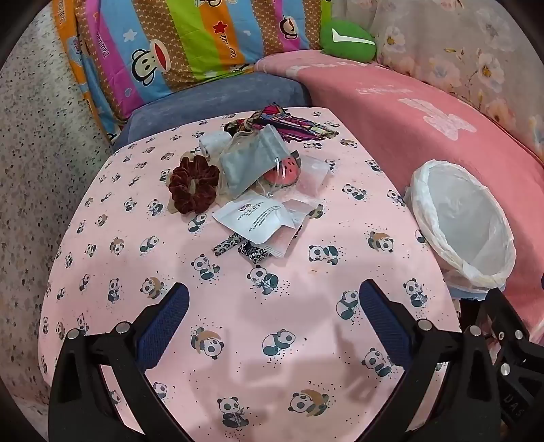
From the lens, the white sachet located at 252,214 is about 23.3 centimetres away.
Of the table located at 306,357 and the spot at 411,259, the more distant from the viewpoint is the spot at 411,259.
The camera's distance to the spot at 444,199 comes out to 34.4 centimetres.
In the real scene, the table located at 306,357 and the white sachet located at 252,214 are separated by 16.1 centimetres, point to point.
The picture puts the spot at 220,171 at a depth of 29.6 centimetres.
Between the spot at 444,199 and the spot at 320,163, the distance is 32.1 centimetres.
